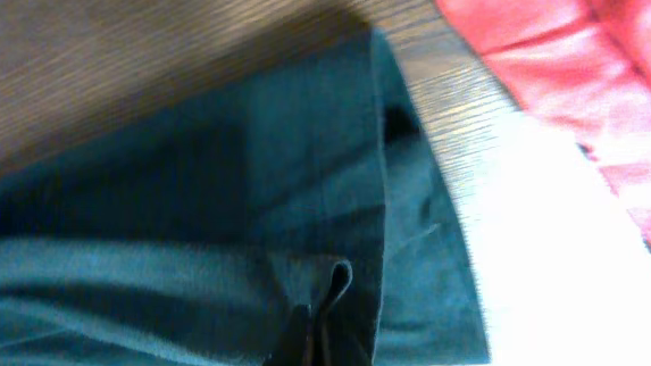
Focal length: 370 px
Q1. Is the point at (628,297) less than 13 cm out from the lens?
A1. No

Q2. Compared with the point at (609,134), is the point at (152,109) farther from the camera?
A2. Yes

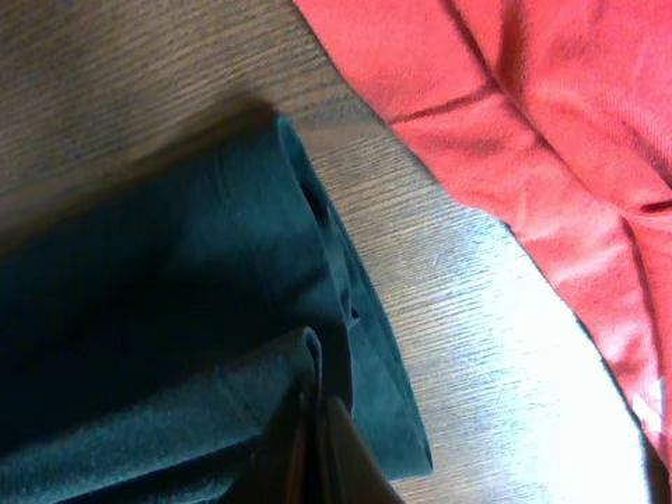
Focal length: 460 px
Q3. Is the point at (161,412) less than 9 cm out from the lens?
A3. No

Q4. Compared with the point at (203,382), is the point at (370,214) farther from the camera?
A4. Yes

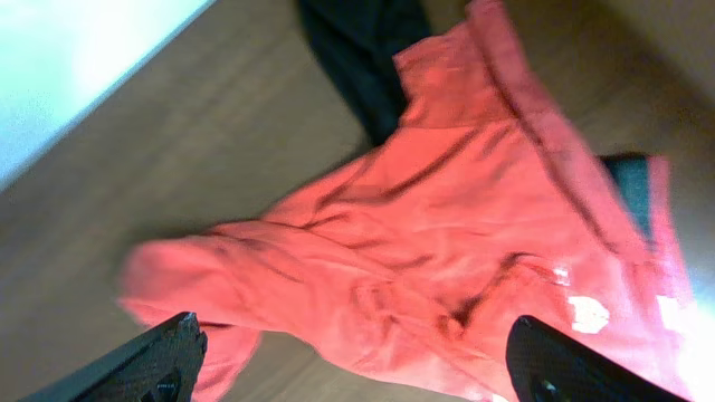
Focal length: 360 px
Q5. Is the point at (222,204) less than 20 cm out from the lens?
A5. No

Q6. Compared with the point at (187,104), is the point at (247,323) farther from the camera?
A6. No

